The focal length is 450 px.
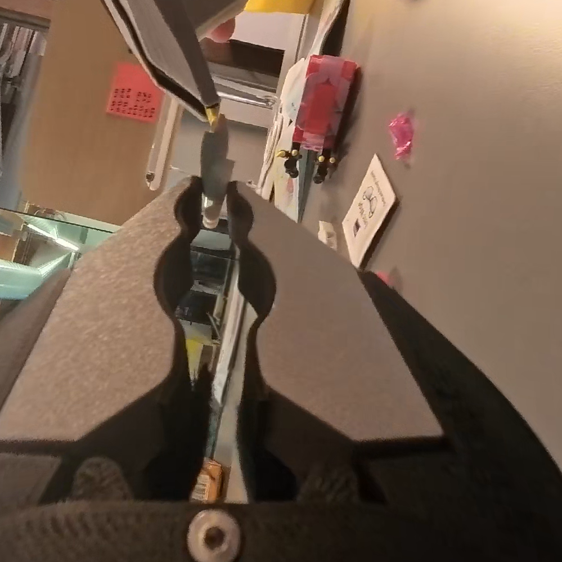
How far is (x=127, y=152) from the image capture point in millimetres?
610

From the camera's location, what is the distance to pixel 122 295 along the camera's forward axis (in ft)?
0.284

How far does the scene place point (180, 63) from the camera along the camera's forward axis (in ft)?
0.452

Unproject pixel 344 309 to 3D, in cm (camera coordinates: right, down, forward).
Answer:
(1.1, 0.5, 9.0)

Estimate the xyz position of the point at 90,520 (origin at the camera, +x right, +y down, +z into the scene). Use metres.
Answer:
(-0.022, 0.027, 0.052)

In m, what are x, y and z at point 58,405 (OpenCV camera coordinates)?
(-0.034, 0.019, 0.067)

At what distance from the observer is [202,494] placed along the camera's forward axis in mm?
474

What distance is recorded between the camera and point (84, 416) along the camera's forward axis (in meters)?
0.066

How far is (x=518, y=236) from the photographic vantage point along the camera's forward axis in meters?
0.143

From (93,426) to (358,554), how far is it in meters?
0.038

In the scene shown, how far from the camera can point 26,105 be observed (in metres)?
3.808

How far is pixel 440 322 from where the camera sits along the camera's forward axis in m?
0.174

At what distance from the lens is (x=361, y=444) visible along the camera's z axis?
0.226ft
